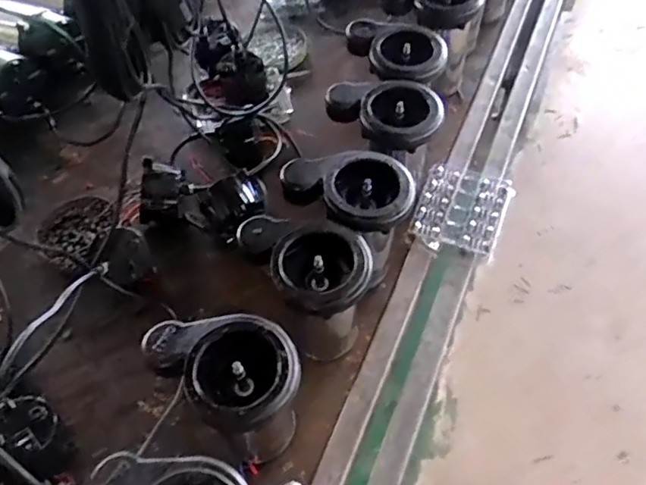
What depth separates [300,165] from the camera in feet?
2.45

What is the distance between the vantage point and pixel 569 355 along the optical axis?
166.0cm

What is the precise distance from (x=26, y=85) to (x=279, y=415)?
82.4 centimetres

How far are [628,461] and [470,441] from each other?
38.5 centimetres

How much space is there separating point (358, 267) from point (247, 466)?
0.29 meters

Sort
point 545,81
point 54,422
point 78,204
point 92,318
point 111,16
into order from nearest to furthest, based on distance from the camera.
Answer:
point 111,16, point 54,422, point 92,318, point 78,204, point 545,81

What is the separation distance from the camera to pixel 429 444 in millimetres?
1474

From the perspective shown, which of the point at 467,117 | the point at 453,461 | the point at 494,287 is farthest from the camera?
the point at 494,287

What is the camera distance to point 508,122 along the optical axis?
3.353ft

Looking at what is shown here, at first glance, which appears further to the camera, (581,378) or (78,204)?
(581,378)

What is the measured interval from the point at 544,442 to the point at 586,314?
537 mm

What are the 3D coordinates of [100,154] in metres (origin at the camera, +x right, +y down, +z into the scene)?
(-0.409, -0.161, 1.027)

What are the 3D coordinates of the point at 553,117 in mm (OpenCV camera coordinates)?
(890, -483, 2164)

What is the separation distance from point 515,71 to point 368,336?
66.8cm

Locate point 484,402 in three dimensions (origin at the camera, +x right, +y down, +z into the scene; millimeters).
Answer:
(449, 445, 1558)

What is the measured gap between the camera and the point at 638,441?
1430mm

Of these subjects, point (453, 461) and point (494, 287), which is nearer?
point (453, 461)

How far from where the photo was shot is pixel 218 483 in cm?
51.2

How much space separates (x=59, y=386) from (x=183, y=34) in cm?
48.9

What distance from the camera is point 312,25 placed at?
48.28 inches

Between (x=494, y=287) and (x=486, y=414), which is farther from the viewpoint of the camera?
(x=494, y=287)

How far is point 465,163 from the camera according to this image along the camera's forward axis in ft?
3.15

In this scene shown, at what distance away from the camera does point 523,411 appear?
1.54 metres
